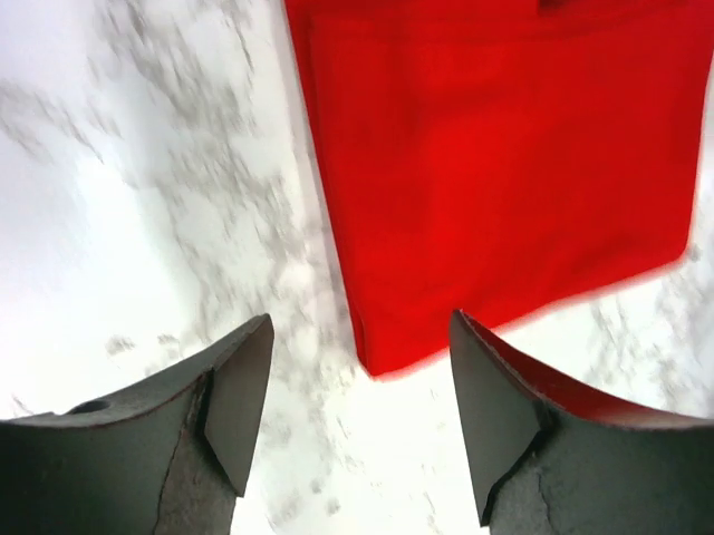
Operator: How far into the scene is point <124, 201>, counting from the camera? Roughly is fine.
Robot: 18 cm
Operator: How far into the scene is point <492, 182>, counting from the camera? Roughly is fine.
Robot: 23 cm
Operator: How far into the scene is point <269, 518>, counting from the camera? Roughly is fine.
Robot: 28 cm
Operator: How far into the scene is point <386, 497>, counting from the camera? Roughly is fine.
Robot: 32 cm
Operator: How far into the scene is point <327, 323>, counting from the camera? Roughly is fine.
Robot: 24 cm
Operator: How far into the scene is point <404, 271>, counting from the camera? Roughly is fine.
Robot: 23 cm
